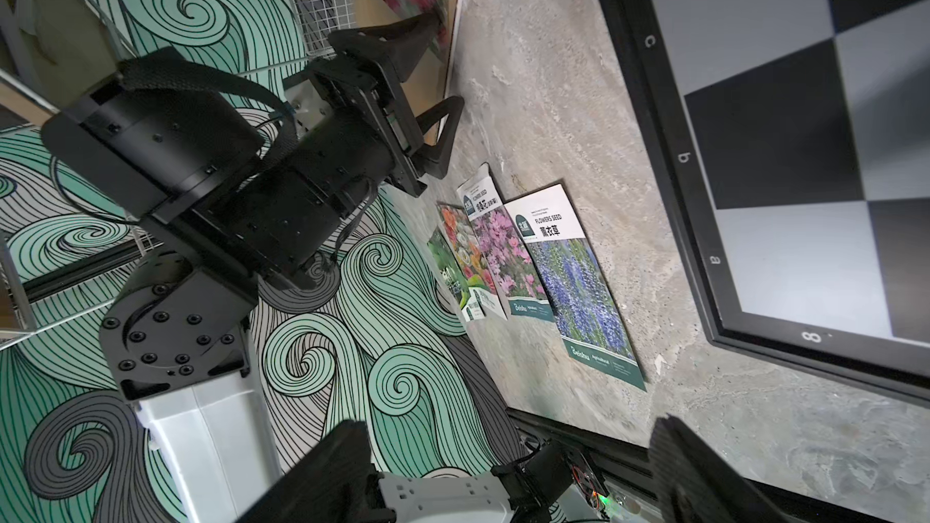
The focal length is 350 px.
how far ahead along the gripper direction is the black-framed chessboard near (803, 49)
Answer in inches. -> In the pointing direction, the distance still to close between the jaws and the black-framed chessboard is 1.4 inches.
Say whether the arm needs to shift left or right to align with the black-framed chessboard. -> Relative to the end effector, the black-framed chessboard falls on the right.
